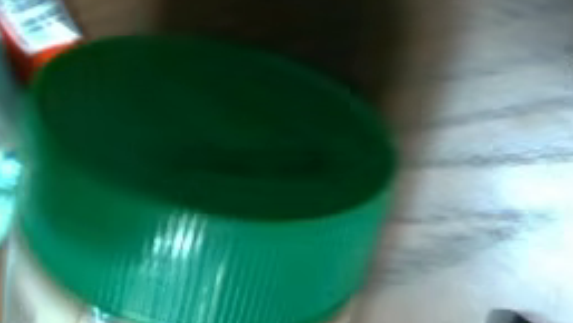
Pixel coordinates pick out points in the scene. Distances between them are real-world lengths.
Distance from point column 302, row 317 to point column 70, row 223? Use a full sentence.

In the real scene, point column 70, row 223 and point column 302, row 317 are separated by 35 mm, point to point.

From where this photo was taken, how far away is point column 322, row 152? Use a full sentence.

In camera coordinates, point column 322, row 152 has a depth of 107 mm.

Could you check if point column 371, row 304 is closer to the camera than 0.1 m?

No.

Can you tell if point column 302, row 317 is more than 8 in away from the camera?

No.

